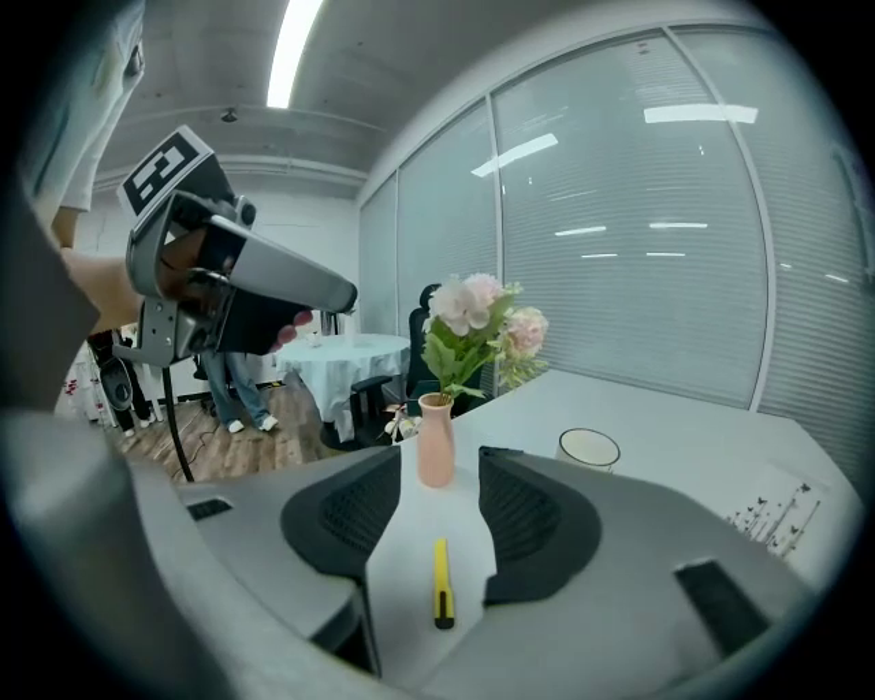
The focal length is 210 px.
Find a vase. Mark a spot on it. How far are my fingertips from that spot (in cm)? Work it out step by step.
Where the fingertips would meet: pixel (425, 443), depth ≈ 10.7 cm
Vase: pixel (435, 465), depth ≈ 26.2 cm
Ahead = object depth − fingertip depth = 26.2 − 10.7 = 15.5 cm
Right of the fingertips ≈ 0.4 cm
Down from the fingertips ≈ 11.2 cm
Total distance = √(ahead² + right² + down²) = √(15.5² + 0.4² + 11.2²) = 19.1 cm
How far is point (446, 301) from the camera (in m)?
0.194
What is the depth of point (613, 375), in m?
0.636
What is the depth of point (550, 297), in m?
0.806
